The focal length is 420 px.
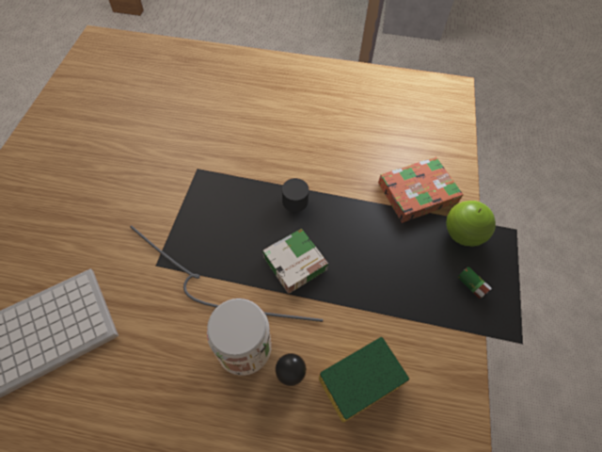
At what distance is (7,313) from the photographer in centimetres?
66.8

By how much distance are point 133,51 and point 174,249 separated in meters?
0.559

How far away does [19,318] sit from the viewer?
0.667m

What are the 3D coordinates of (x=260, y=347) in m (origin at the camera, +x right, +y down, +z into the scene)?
(-0.055, 0.165, 0.572)

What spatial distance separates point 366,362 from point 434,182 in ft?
1.219

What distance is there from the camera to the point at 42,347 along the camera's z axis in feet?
2.106

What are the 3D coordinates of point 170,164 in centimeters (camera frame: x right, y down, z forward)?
(-26.0, -12.3, 84.6)

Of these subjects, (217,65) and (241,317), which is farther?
(217,65)

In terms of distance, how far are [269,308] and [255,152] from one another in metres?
0.335

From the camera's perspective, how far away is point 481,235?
715mm

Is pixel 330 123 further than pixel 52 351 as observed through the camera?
Yes

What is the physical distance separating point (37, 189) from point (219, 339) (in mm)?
515

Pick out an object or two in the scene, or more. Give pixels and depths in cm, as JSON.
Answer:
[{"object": "box", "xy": [294, 260], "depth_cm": 71.5}, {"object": "jar", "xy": [240, 336], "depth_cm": 56.2}, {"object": "battery", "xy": [474, 282], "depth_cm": 70.5}]

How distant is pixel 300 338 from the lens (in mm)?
676

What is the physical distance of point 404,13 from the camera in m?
2.401

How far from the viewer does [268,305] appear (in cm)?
70.2

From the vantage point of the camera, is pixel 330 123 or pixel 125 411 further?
pixel 330 123

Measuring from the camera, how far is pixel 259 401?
627 millimetres
